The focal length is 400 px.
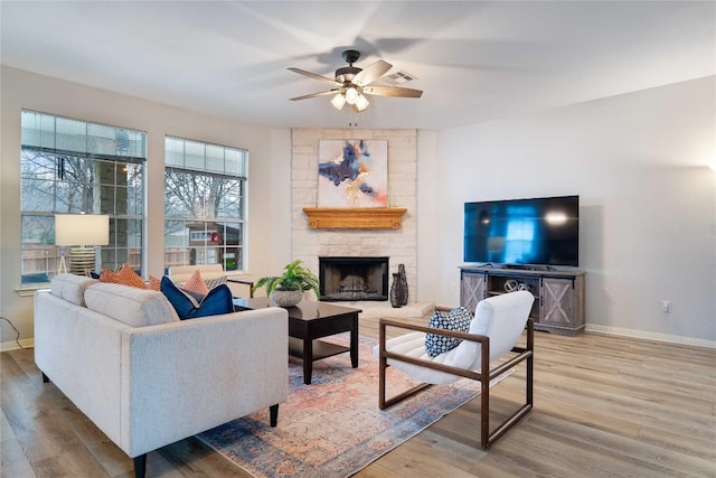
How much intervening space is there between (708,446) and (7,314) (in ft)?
19.1

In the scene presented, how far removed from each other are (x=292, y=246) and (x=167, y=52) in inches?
132

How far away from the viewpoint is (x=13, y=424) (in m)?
2.39

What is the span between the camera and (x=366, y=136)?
633cm

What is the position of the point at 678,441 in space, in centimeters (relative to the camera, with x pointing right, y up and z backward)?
(184, -116, -228)

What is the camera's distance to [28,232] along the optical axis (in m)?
4.20

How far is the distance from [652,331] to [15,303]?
6936 mm

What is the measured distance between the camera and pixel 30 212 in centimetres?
420

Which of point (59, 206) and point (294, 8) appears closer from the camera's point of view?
point (294, 8)

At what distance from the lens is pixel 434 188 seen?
648 centimetres

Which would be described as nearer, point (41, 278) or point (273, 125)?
point (41, 278)

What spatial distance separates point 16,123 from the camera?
4055 mm

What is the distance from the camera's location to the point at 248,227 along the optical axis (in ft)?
20.3

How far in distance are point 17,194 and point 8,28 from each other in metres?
1.61

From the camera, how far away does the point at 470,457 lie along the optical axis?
6.88 ft

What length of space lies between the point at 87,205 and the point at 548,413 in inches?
199

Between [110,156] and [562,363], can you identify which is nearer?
[562,363]

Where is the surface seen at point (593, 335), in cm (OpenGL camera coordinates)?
(283, -116, -478)

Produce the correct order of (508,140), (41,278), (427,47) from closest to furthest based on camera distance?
1. (427,47)
2. (41,278)
3. (508,140)

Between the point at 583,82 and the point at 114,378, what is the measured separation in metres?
4.99

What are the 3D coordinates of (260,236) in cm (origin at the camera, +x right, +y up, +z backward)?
(-155, 4, -629)

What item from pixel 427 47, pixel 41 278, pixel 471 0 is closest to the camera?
pixel 471 0

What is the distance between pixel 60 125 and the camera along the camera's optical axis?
14.4 ft
